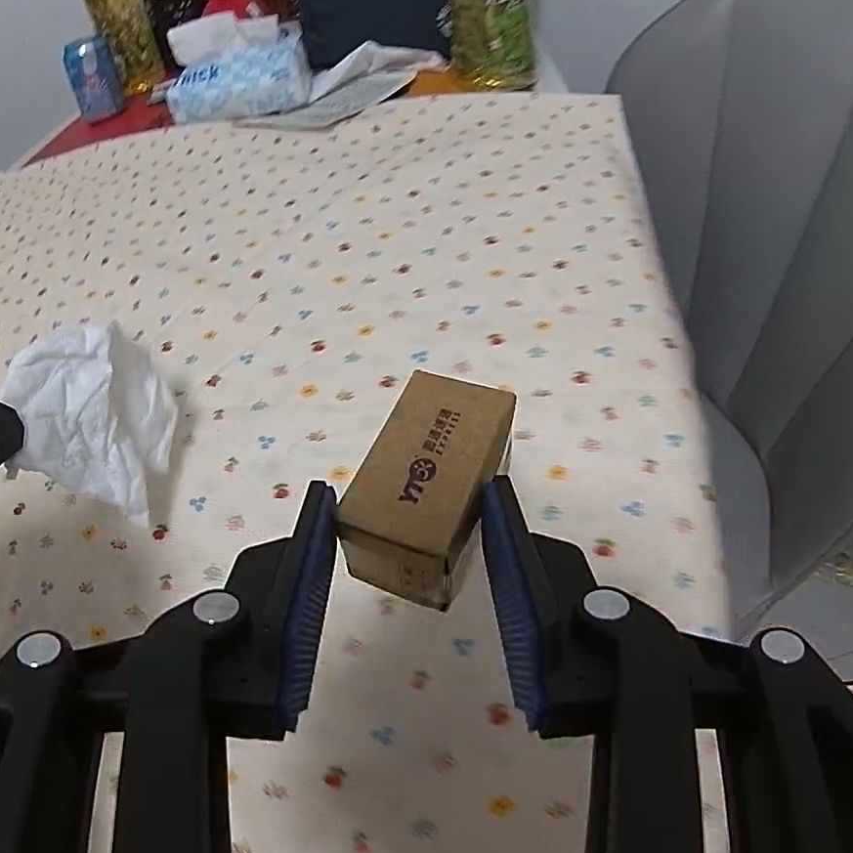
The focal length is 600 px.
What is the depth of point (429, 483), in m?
0.128
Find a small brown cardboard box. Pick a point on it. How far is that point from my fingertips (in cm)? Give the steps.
Where the fingertips would meet: pixel (408, 505), depth ≈ 12.9 cm
Small brown cardboard box: pixel (412, 500), depth ≈ 12.5 cm
Ahead = object depth - fingertip depth = 12.5 - 12.9 = -0.4 cm
Right of the fingertips ≈ 0.1 cm
Down from the fingertips ≈ -0.2 cm
Straight-line distance = sqrt(ahead^2 + right^2 + down^2) = sqrt((-0.4)^2 + 0.1^2 + (-0.2)^2) = 0.5 cm
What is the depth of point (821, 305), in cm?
45.2
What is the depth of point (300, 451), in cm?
25.9
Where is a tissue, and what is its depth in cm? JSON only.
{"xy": [92, 400], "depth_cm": 21.0}
